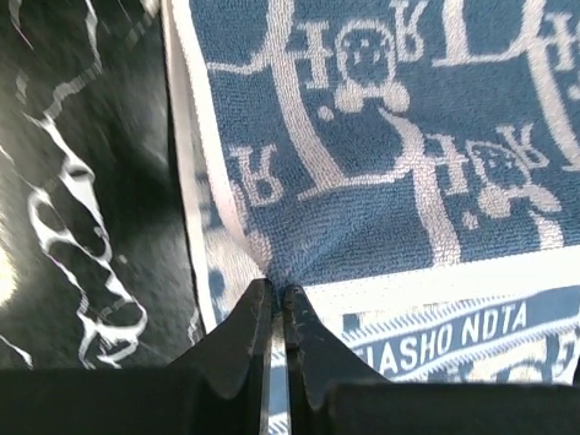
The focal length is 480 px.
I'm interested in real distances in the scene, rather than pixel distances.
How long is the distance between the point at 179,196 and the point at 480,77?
133 millimetres

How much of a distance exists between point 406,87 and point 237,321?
0.128 metres

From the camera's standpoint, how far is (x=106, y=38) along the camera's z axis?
165 mm

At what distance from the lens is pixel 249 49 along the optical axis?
17.4cm

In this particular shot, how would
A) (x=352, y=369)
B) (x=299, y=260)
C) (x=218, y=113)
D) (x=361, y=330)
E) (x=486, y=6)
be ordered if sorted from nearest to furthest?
(x=352, y=369) → (x=299, y=260) → (x=218, y=113) → (x=486, y=6) → (x=361, y=330)

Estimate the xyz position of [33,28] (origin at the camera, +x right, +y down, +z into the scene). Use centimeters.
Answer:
(-8.4, -6.2, 15.7)

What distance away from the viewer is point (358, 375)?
8.1 cm

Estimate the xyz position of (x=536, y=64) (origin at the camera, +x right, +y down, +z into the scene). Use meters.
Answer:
(0.105, -0.065, 0.206)

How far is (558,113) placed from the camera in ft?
0.661

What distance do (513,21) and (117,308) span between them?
20.4 centimetres

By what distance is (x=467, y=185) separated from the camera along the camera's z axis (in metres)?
0.172

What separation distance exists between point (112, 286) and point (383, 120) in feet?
0.411

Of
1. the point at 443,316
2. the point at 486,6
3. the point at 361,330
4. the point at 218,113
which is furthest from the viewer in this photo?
the point at 443,316

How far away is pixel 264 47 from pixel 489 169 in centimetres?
9.5

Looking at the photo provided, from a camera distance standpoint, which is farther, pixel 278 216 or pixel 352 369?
pixel 278 216

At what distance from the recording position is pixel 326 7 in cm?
18.1

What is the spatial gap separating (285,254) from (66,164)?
0.089 meters

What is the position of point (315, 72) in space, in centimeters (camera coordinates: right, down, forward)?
(1.0, -5.5, 18.3)

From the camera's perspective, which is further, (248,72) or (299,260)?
(248,72)

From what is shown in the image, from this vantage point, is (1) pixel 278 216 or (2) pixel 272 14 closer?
(1) pixel 278 216

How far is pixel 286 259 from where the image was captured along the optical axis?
5.61 inches

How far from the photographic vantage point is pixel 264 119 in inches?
6.73

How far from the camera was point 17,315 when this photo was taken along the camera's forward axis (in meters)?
0.180
